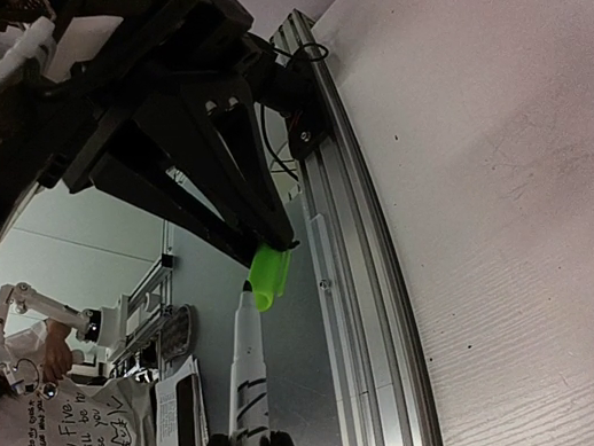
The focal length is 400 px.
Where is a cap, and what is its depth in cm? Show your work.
Pixel: (267, 276)
Endpoints: (249, 275), (286, 282)
Size in pixels = √((286 − 249)² + (282 − 275)²) = 38 px
Physical size ≈ 1.5 cm
Depth = focal length × physical size / size in pixels = 400 × 1.5 / 38 = 15.8 cm
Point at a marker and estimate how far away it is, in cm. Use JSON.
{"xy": [247, 386], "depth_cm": 10.1}
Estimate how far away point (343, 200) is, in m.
0.423
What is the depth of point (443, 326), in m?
0.294
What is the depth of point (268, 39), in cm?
65.6
